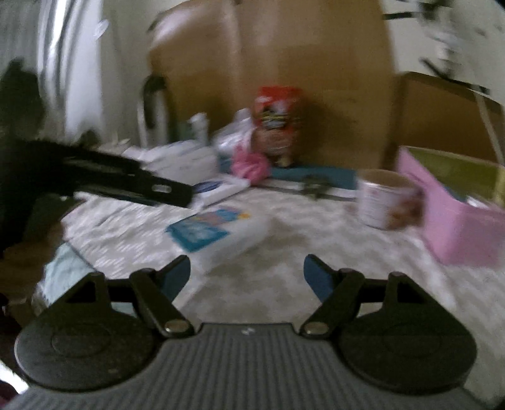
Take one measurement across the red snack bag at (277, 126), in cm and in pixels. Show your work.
Real span ≈ 10.0 cm
Edge pixels: (256, 126), (299, 127)
Apparent span = √((299 − 256)² + (127 − 126)²) = 43 px
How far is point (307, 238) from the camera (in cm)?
25.3
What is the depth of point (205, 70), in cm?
63.0
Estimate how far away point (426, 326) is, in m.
0.05
